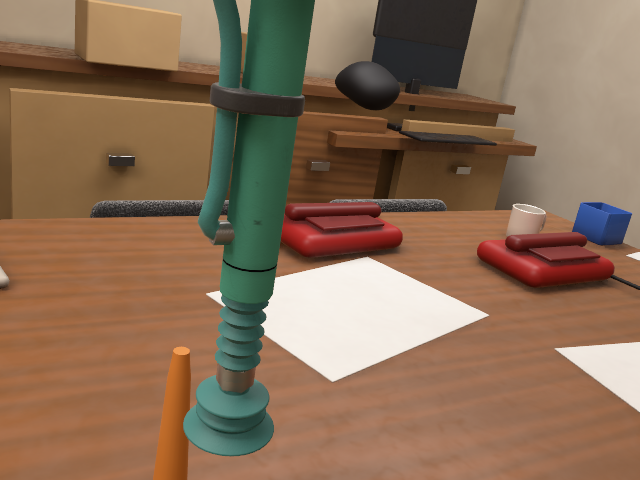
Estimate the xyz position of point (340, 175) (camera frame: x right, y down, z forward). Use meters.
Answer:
(0.100, -0.316, 2.951)

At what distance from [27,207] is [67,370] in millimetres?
1719

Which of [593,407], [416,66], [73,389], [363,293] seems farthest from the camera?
[416,66]

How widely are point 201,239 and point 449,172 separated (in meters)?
2.230

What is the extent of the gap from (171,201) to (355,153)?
1309 millimetres

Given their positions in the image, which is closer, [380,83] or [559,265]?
[559,265]

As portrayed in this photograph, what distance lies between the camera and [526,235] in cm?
142.0

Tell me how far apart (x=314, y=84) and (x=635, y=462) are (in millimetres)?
2321

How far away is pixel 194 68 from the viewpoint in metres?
2.667

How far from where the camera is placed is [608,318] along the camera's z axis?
4.112 feet

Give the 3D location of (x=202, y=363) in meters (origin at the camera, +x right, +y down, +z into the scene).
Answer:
(-0.168, 0.176, 0.861)

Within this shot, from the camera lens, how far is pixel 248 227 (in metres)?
0.185

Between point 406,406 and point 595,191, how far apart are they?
2.997 metres

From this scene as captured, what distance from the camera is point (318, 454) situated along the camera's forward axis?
0.715 metres

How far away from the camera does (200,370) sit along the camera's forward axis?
33.19 inches

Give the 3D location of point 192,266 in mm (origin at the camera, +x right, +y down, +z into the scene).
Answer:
(-249, 52, 1177)

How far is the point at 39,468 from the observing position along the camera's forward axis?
2.060 feet

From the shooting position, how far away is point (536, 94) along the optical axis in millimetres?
3740

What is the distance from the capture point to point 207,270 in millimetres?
1170

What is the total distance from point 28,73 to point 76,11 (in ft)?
1.050

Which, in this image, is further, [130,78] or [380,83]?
[130,78]

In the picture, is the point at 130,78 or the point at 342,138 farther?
the point at 342,138

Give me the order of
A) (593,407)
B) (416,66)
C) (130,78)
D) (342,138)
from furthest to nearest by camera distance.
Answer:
(416,66)
(342,138)
(130,78)
(593,407)
